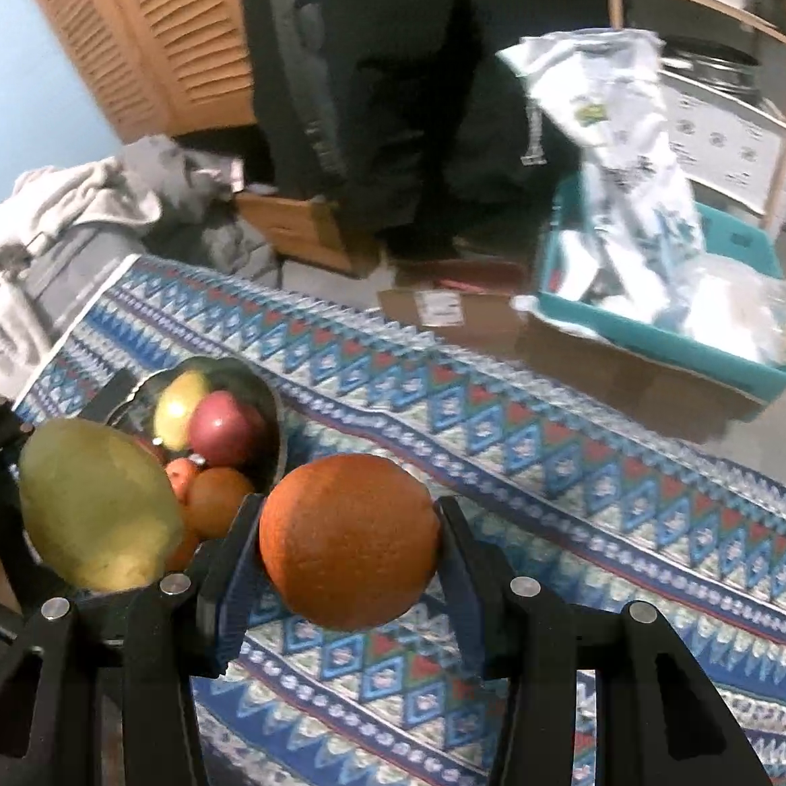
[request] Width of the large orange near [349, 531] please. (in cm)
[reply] Maybe 4.3 cm.
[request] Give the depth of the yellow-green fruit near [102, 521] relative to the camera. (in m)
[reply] About 0.125 m from the camera.
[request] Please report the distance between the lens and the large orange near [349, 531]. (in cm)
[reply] Somewhere near 8.8 cm.
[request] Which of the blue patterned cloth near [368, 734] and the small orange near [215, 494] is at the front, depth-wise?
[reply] The blue patterned cloth.
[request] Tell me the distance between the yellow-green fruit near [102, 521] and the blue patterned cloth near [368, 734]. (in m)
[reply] Roughly 0.245 m.
